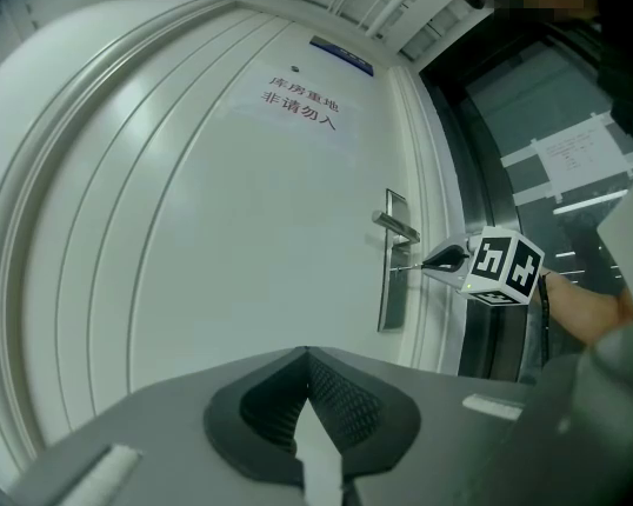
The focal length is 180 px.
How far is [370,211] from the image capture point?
1.250ft

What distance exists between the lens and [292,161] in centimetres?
32.0

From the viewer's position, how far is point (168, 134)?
0.23m

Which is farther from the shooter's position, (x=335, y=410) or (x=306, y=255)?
(x=306, y=255)

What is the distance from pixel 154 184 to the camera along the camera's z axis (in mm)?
212

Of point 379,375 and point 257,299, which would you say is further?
point 257,299

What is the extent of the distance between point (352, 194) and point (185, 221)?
31.7 cm

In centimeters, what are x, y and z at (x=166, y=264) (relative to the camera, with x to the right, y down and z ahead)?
(-21.6, 1.4, 20.7)

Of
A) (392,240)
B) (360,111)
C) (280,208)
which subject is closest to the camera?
(280,208)

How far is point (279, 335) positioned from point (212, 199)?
243 millimetres

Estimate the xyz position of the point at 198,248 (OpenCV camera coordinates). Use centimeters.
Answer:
(-17.4, -0.7, 23.1)

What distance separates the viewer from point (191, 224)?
0.758ft

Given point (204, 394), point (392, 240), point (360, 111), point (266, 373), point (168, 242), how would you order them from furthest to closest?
1. point (360, 111)
2. point (392, 240)
3. point (168, 242)
4. point (266, 373)
5. point (204, 394)

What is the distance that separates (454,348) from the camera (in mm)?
408

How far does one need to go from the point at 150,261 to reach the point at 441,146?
0.95 metres

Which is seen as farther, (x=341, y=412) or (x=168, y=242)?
(x=168, y=242)

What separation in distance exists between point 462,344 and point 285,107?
2.712 feet

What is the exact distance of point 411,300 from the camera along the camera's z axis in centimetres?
37.5

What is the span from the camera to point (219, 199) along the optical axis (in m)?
0.25

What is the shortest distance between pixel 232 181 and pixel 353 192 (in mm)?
242

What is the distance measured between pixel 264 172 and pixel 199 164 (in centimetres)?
11.3

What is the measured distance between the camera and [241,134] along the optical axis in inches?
11.24

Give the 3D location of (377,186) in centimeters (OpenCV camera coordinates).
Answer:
(14.6, -16.1, 40.5)
